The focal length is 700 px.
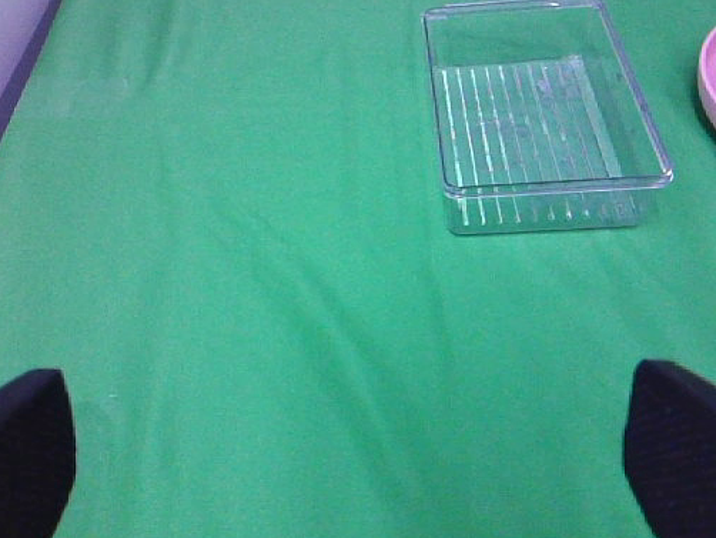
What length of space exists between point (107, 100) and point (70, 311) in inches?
8.02

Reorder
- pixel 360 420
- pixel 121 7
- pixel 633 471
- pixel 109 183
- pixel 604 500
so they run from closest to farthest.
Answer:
pixel 633 471 < pixel 604 500 < pixel 360 420 < pixel 109 183 < pixel 121 7

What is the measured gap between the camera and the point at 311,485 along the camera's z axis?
36.6 centimetres

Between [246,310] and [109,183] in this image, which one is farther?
[109,183]

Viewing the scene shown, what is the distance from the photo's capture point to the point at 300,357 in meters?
0.410

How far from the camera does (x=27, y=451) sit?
0.105 meters

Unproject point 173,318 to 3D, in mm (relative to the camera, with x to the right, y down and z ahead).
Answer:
(-113, 30, 432)

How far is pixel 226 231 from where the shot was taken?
470 mm

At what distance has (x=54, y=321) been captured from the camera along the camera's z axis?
0.435m

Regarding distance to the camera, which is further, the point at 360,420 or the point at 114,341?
the point at 114,341

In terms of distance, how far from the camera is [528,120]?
516 millimetres

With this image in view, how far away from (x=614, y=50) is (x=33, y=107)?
1.461 ft

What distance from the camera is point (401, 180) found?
0.488m

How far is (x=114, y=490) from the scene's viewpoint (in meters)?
0.371

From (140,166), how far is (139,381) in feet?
0.587

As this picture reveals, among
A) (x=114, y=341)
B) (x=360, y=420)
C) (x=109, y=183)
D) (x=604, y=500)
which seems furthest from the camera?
(x=109, y=183)

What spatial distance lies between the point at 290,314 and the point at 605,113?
0.274 m

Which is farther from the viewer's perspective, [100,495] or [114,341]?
[114,341]

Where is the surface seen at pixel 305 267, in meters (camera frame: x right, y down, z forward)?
(-0.033, -0.001, 0.448)

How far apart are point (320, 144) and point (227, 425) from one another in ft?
0.728

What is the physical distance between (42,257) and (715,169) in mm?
453

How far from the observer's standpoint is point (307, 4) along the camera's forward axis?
625 mm

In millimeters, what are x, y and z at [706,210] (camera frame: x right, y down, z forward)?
(223, -38, 456)
